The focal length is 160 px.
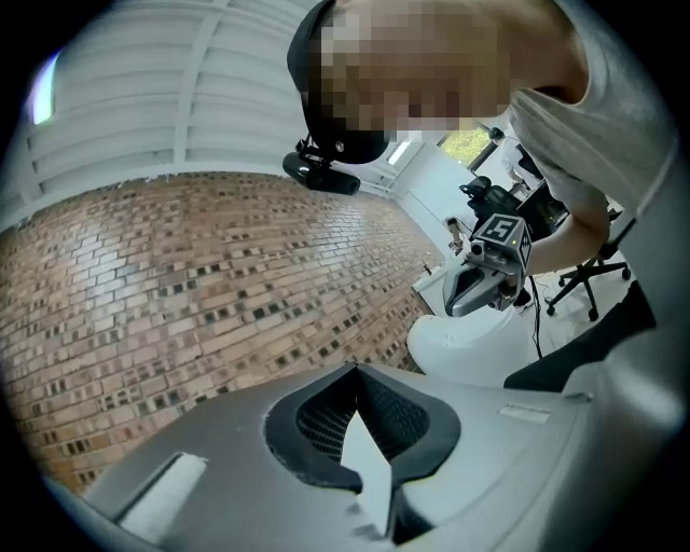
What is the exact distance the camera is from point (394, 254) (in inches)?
67.26

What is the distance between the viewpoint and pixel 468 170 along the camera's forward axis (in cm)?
214.3

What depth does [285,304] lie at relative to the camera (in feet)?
2.554

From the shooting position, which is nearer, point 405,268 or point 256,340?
point 256,340

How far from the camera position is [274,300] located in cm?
76.1

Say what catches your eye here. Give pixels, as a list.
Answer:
- brick wall [163, 281]

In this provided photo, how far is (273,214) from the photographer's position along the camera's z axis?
3.642 ft

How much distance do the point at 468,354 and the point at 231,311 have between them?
1138 mm

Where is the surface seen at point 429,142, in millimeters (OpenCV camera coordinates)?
(1606, -2571, 2413)

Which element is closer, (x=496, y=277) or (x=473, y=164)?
(x=496, y=277)

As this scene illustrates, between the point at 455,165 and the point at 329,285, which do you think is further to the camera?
the point at 455,165

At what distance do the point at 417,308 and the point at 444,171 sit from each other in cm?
270.2

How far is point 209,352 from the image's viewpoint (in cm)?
48.4

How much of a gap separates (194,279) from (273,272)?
1.302 ft

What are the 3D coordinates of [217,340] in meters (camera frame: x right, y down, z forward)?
(-0.515, 0.258, 0.525)

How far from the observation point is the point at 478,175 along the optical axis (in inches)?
83.75

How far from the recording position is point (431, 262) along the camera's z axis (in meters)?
2.218

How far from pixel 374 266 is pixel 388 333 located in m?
0.587
